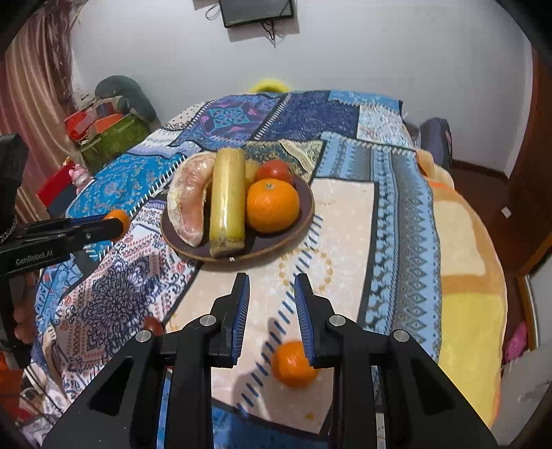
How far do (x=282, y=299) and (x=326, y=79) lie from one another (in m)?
1.29

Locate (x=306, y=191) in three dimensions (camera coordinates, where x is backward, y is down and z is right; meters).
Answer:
(-0.262, -0.046, 0.046)

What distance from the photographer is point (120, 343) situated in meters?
0.16

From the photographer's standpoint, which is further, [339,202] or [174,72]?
[174,72]

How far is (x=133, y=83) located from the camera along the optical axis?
102.8cm

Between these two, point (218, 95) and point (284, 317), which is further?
point (218, 95)

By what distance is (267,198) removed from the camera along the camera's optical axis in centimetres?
21.2

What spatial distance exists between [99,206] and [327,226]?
40.5cm

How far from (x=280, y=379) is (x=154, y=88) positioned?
69.02 inches

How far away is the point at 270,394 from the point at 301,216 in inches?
7.10

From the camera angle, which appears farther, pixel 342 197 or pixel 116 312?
pixel 342 197

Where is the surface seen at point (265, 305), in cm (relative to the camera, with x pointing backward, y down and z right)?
(-18.5, 7.0, -0.4)

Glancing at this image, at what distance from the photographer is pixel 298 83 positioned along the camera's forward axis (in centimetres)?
106.2

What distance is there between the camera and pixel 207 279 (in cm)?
20.9

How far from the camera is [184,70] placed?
1.05 metres

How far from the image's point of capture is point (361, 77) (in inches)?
36.79

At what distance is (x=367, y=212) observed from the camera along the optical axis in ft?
0.77

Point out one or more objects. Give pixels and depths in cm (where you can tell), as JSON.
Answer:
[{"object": "red tomato", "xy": [275, 170], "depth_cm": 25.8}, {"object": "small tangerine", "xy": [293, 364], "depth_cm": 12.4}, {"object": "yellow blanket", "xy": [465, 276]}, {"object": "plate", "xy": [303, 221], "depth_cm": 22.5}]
